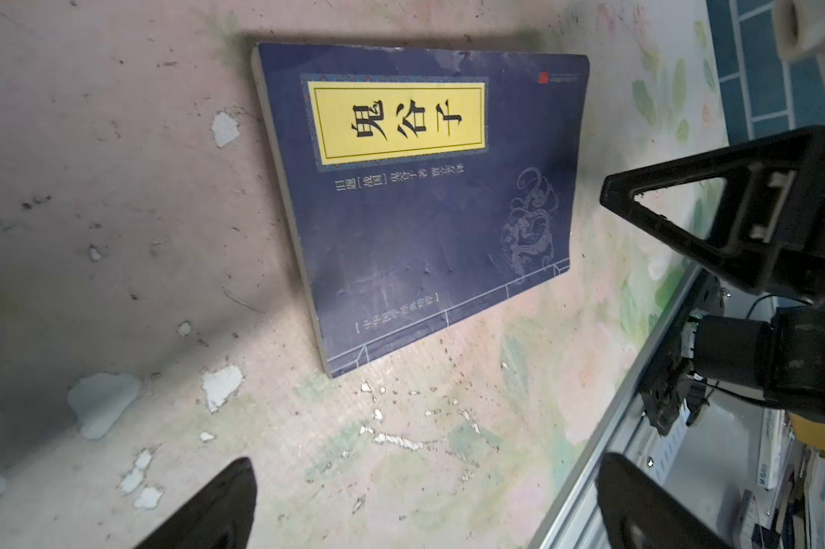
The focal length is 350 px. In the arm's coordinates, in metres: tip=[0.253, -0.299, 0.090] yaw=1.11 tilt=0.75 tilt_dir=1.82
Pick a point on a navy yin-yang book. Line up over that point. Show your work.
Navy yin-yang book: at (426, 142)
Spot straight below the gripper: (318, 386)
Gap right in the picture ≈ 0.048 m
Gap up in the picture ≈ 0.109 m
Picture right, in the arm's axes = (cos(yaw), sin(yaw)) = (cos(1.11), sin(1.11)) = (0.445, 0.896)
Picture up, in the arm's axes = (-sin(yaw), cos(yaw)) = (-0.896, 0.445)
Move = gap right × picture right + gap up × picture up = 0.048 × (0.445, 0.896) + 0.109 × (-0.896, 0.445) = (-0.076, 0.092) m
Goal = tip + move = (0.253, -0.299) + (-0.076, 0.092) = (0.177, -0.207) m
Distance to move = √((-0.076)² + 0.092²) = 0.119 m
Lined up before the move (within 0.02 m)? 0.119 ≥ 0.02, so no
